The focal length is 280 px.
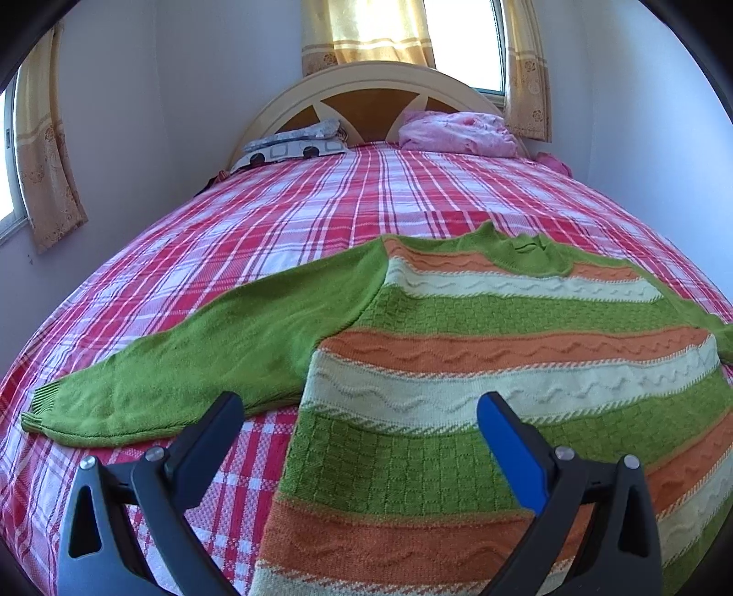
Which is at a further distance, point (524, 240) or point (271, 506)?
point (524, 240)

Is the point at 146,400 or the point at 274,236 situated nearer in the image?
the point at 146,400

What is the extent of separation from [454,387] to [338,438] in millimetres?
72

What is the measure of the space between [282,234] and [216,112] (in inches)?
67.01

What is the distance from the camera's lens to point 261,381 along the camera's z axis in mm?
169

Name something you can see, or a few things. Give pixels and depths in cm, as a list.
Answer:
- grey pillow [302, 134]: 114.8 cm
- bed [320, 220]: 40.0 cm
- headboard [366, 98]: 122.1 cm
- sweater [481, 348]: 17.4 cm
- pink blanket [458, 133]: 99.4 cm

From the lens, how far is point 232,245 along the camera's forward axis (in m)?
0.38

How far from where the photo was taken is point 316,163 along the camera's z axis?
3.118 feet

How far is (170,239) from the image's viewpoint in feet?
1.54

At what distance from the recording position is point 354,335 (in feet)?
0.61

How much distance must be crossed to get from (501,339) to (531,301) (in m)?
0.06

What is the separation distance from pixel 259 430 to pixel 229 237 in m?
0.35

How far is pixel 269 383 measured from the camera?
0.17m

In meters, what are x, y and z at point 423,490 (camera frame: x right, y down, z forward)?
(0.031, 0.084, 0.112)

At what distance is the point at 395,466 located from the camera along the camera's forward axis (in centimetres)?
12.3

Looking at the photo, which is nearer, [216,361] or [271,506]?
[271,506]

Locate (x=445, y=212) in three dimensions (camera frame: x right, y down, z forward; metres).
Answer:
(0.126, -0.146, 0.374)

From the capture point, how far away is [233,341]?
0.690ft
